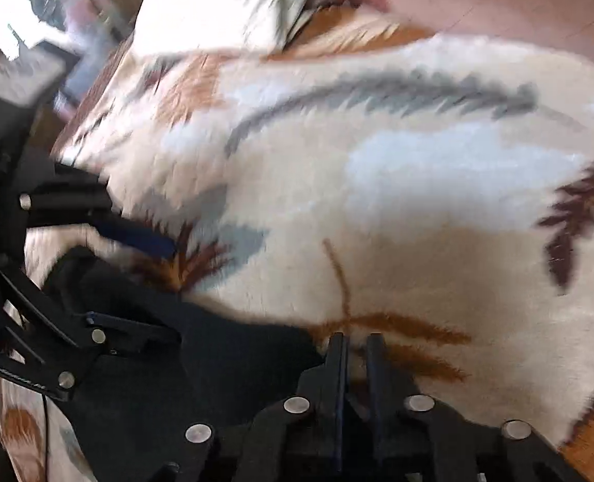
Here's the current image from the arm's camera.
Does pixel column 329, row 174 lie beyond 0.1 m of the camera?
yes
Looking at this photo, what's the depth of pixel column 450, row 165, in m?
approximately 0.153 m
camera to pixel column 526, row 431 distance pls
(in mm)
approximately 51 mm
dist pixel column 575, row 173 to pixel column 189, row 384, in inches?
approximately 9.2 in
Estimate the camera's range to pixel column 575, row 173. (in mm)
approximately 119 mm
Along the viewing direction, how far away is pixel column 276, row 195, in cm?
approximately 19.1 cm
